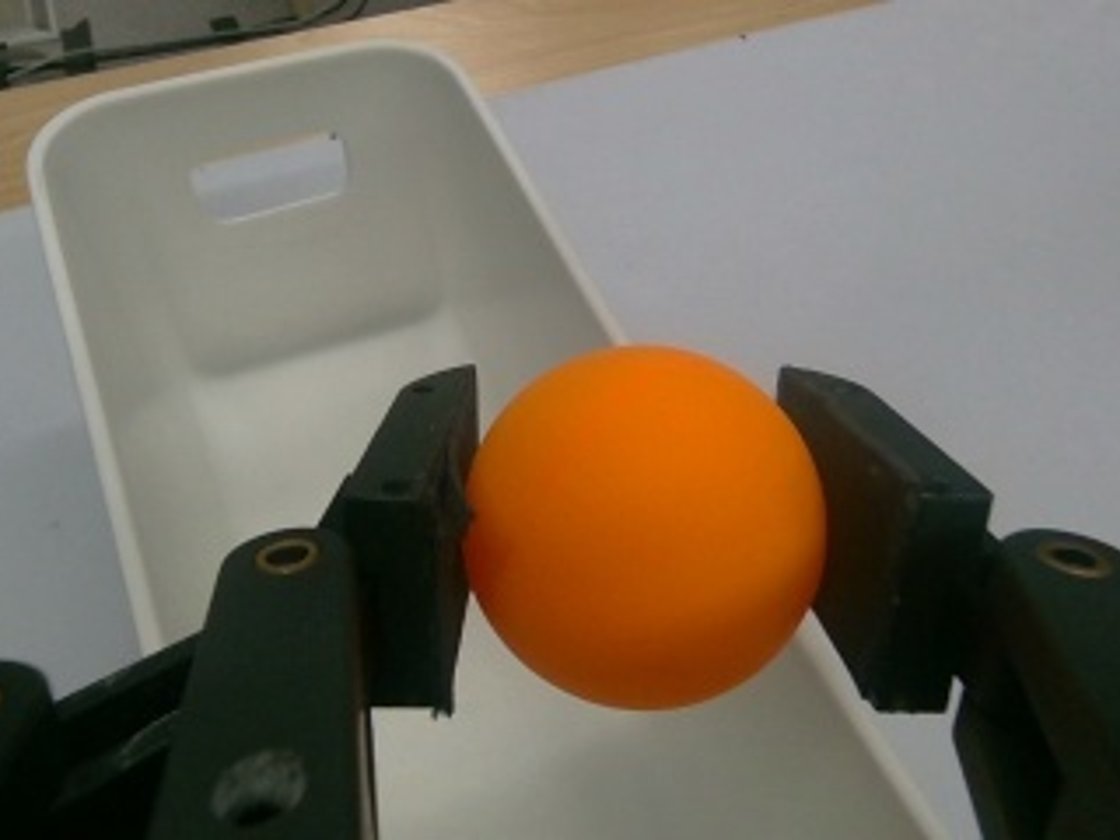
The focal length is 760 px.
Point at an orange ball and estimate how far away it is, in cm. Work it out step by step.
Location: (645, 547)
Opposite edges: (470, 528), (824, 528)
Size in pixels = 824 − 470 = 354 px
Physical size ≈ 4.1 cm
Depth = focal length × physical size / size in pixels = 760 × 4.1 / 354 = 8.8 cm
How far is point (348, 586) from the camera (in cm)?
6.9
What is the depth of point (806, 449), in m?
0.097
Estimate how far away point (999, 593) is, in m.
0.071
